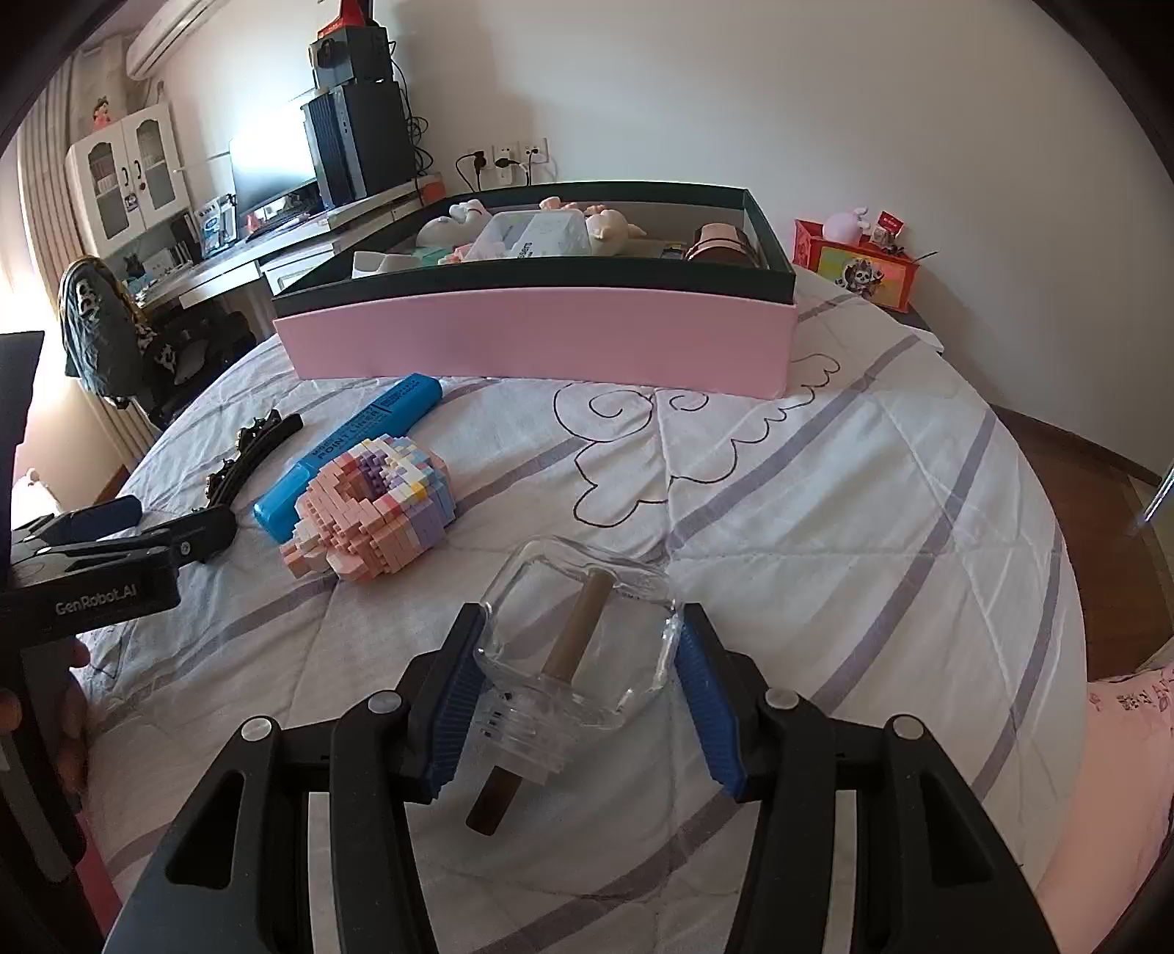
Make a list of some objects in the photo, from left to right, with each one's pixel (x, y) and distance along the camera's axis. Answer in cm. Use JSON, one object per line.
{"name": "black hair clip", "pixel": [254, 442], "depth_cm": 18.7}
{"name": "pink building block toy", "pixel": [376, 506], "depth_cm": 12.9}
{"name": "brown stick", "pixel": [497, 793], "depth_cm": 8.8}
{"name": "pink plush toy", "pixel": [610, 232], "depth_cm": 28.2}
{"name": "pink box", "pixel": [690, 340], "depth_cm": 17.6}
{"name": "red box", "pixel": [883, 279], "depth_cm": 89.4}

